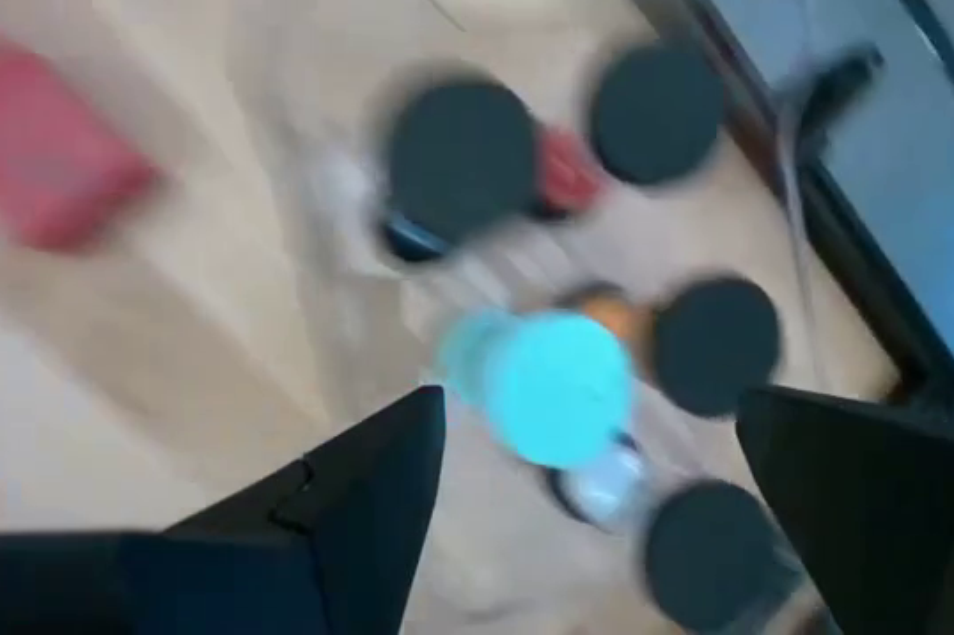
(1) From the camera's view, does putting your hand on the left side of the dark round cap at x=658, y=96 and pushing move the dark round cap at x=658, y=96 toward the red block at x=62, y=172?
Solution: No.
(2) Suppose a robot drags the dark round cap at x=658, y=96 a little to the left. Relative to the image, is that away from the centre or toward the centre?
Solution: Toward the centre.
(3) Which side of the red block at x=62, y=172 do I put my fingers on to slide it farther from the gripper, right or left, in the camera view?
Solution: Right.
